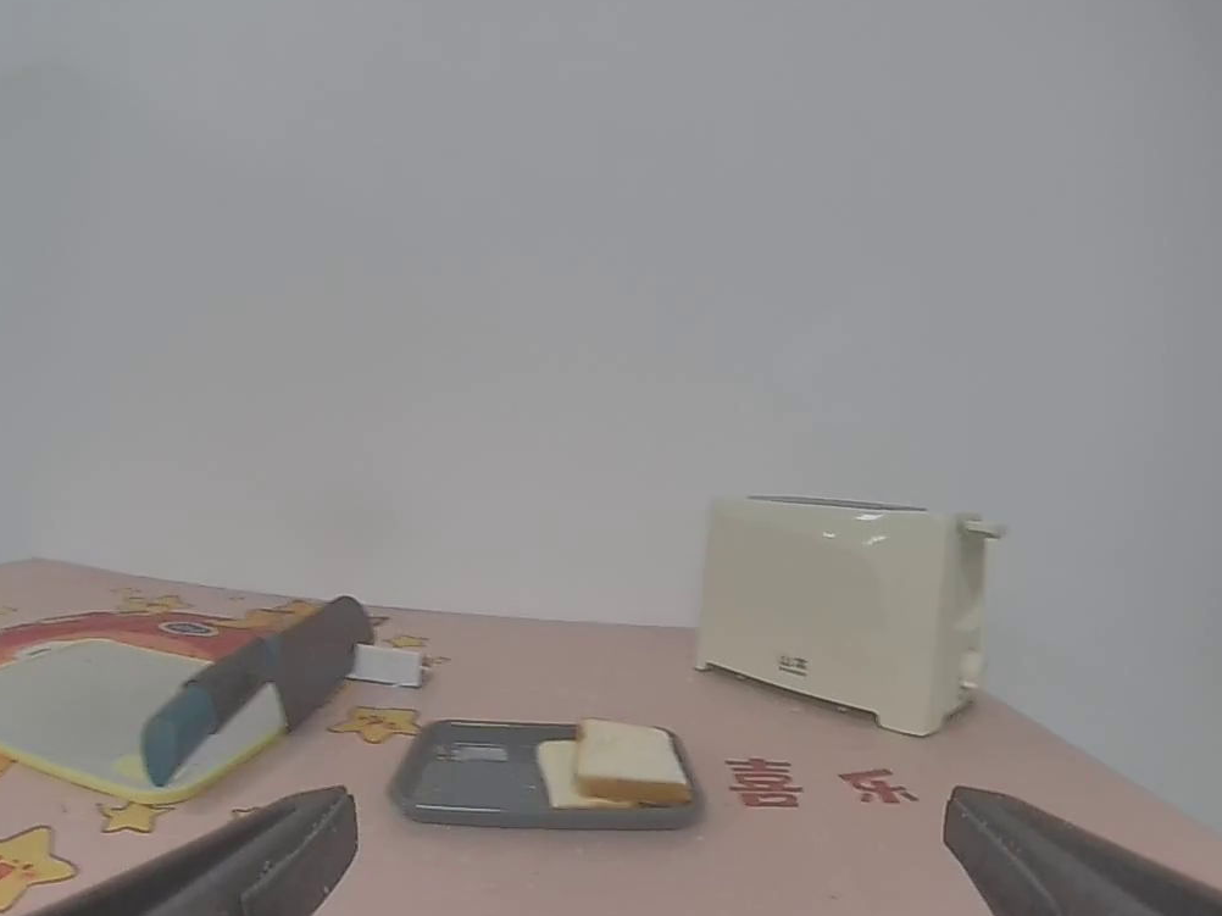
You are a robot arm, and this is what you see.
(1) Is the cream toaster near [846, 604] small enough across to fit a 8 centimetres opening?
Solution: No.
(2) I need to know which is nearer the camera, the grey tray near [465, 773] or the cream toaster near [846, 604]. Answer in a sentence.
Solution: Checking the grey tray near [465, 773] against the cream toaster near [846, 604], the one with less depth is the grey tray.
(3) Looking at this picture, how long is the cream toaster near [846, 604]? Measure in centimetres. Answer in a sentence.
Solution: Along its longest axis, the cream toaster near [846, 604] measures 23.5 centimetres.
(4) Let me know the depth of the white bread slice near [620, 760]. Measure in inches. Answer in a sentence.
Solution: Along the camera's viewing axis, the white bread slice near [620, 760] is 12.4 inches out.
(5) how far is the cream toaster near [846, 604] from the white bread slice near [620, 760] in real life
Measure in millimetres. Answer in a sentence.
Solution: The actual distance between the white bread slice near [620, 760] and the cream toaster near [846, 604] is close to 225 millimetres.
